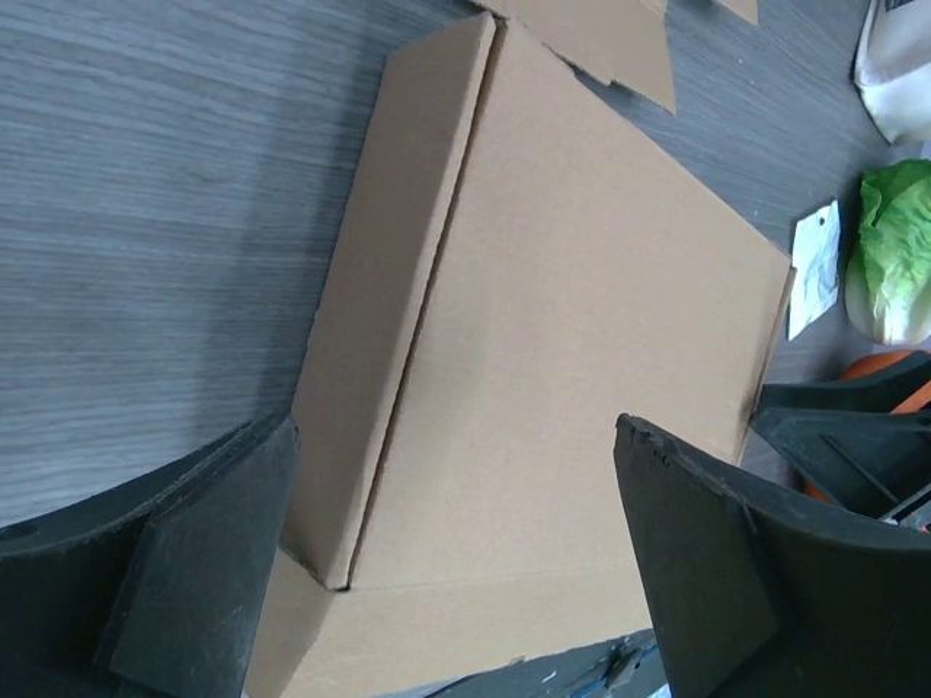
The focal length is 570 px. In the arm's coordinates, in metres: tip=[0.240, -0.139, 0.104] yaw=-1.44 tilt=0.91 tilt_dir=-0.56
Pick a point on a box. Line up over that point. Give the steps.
Box: at (538, 279)
Spot straight below the gripper: (386, 393)
Offset right in the picture: about 0.059 m
Offset up in the picture: about 0.032 m
Picture right, in the arm's axes = (cos(yaw), sin(yaw)) = (cos(-1.44), sin(-1.44)) = (0.130, -0.991)
Picture up, in the arm's axes = (-sin(yaw), cos(yaw)) = (0.991, 0.130)
Move = offset right * picture right + offset up * picture up = 0.059 * (0.130, -0.991) + 0.032 * (0.991, 0.130) = (0.039, -0.054) m
New position = tip + move = (0.240, -0.139) + (0.039, -0.054) = (0.279, -0.193) m
Distance to move = sqrt(0.039^2 + (-0.054)^2) = 0.067 m
Lined up to begin with (within 0.02 m)? 0.067 >= 0.02, so no
